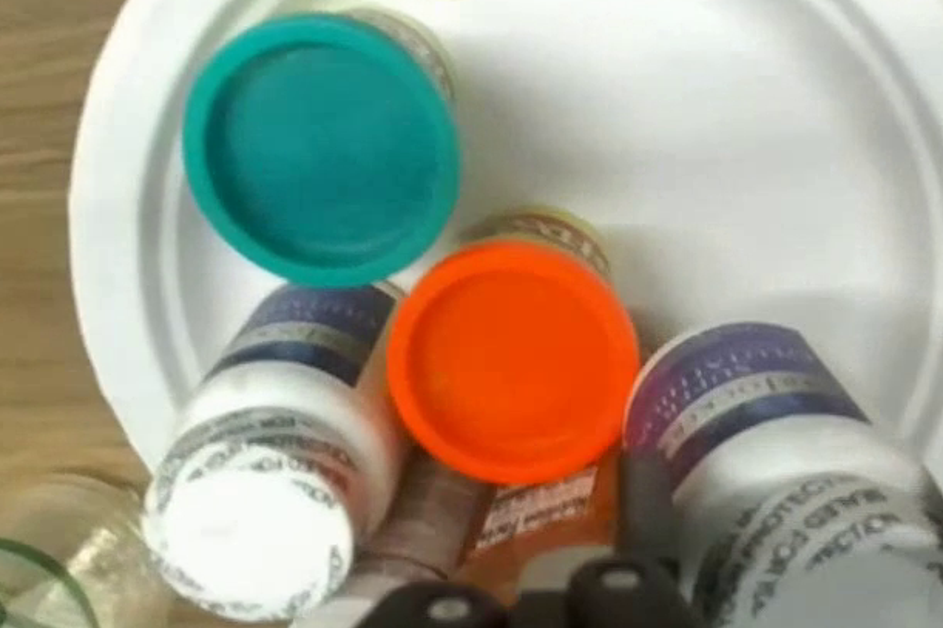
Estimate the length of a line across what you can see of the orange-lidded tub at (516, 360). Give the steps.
Actual size ≈ 5.2 cm
Edge pixels: (475, 480), (544, 245)
Size in the image = √((544 − 475)² + (480 − 245)²) = 245 px
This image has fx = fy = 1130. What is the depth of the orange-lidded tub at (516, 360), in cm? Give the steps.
Depth = focal length × actual size ÷ size in the image = 1130 × 5.2 ÷ 245 = 24.0 cm
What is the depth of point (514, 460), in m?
0.235
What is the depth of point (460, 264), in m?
0.220
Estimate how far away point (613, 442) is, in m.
0.235
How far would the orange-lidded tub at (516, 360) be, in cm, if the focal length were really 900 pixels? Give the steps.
Depth = focal length × actual size ÷ size in the image = 900 × 5.2 ÷ 245 = 19.1 cm
